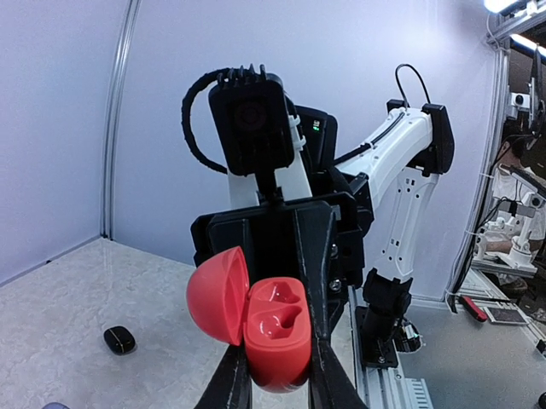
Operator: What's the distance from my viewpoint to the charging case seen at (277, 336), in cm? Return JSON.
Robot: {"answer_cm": 8.0}
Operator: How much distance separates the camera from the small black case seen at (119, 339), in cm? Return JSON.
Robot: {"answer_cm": 39.7}
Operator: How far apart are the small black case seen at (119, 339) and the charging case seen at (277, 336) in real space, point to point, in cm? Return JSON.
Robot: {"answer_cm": 43.4}
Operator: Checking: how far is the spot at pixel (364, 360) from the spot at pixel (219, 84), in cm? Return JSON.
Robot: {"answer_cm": 50.6}
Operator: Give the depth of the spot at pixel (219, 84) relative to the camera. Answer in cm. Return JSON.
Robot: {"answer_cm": 12.8}
